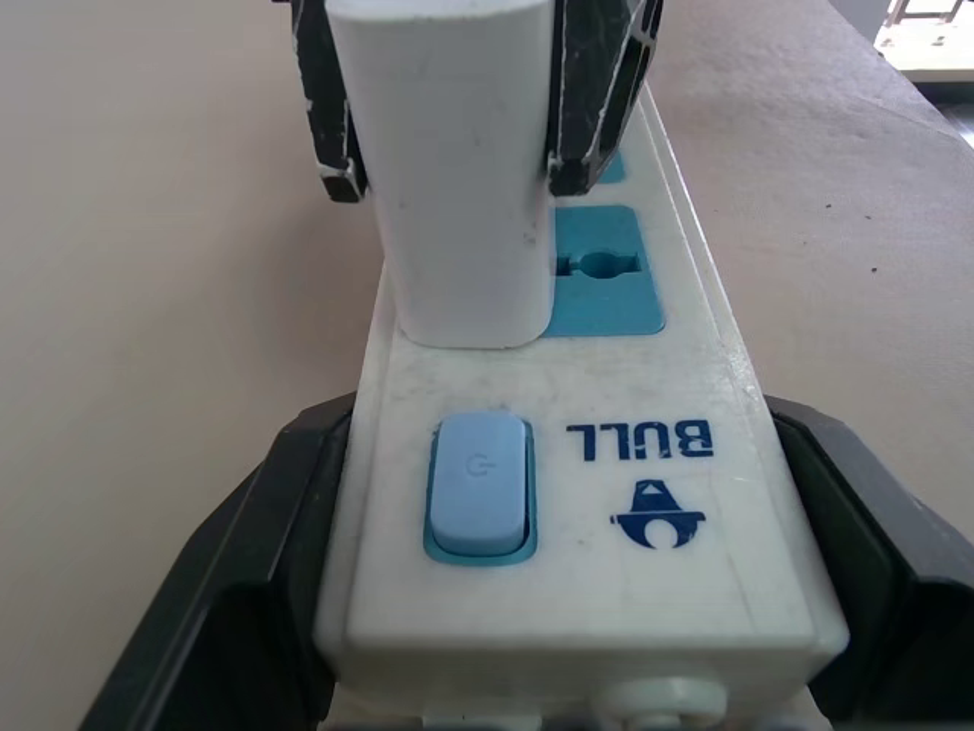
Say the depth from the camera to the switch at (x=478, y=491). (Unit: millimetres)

around 71 mm

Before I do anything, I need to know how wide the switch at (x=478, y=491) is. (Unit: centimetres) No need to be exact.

around 1 cm

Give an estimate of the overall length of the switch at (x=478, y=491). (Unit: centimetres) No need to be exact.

around 2 cm

